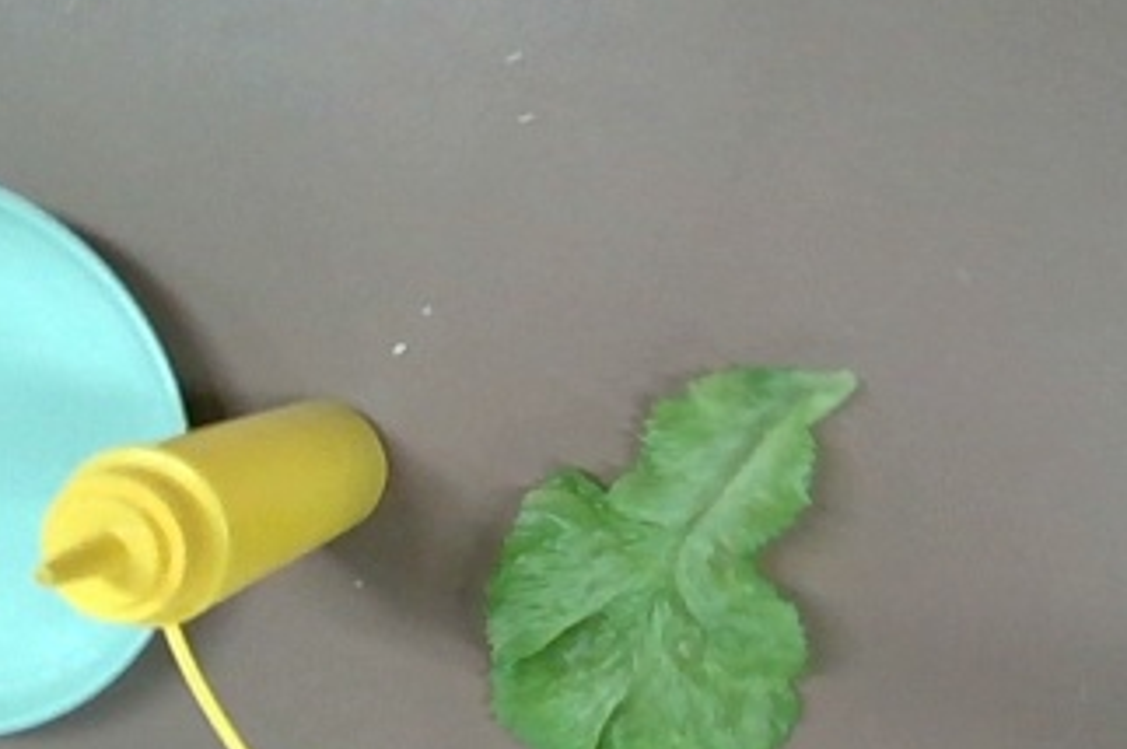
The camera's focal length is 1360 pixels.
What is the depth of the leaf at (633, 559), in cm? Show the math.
Actual size ≈ 9.0 cm
Opposite edges: (508, 538), (771, 583)
Size in pixels = sqrt((771 - 508)^2 + (583 - 538)^2) = 267 px
Depth = focal length * actual size / size in pixels = 1360 * 9.0 / 267 = 45.8 cm
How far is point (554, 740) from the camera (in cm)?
48.1
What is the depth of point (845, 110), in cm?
44.8
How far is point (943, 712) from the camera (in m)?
0.485
